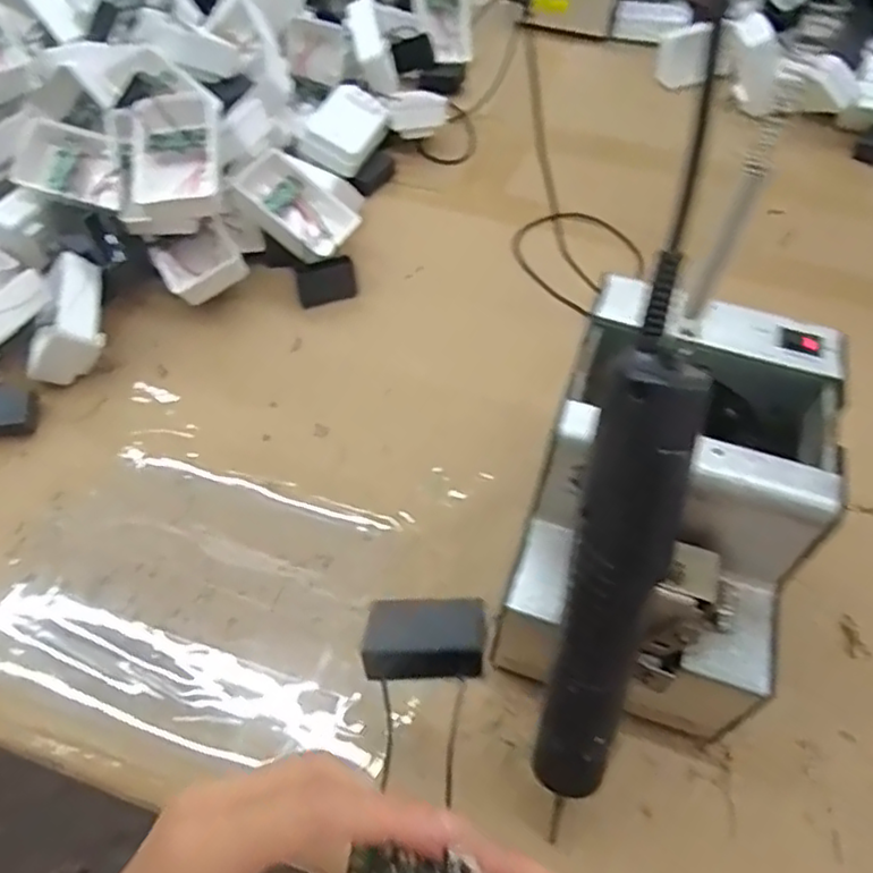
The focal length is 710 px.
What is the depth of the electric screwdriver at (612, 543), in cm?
28.9
